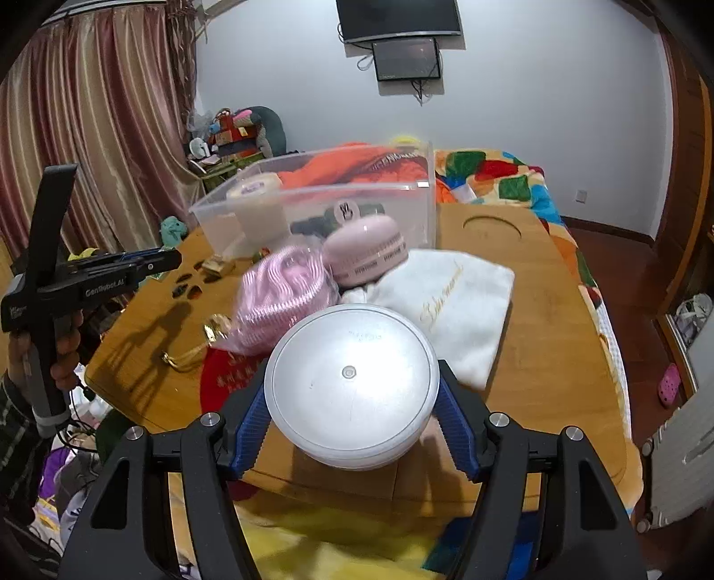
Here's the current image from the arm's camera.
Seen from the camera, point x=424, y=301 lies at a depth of 0.152 m.
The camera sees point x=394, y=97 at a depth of 1.411 m.
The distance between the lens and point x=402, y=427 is 0.078 m.
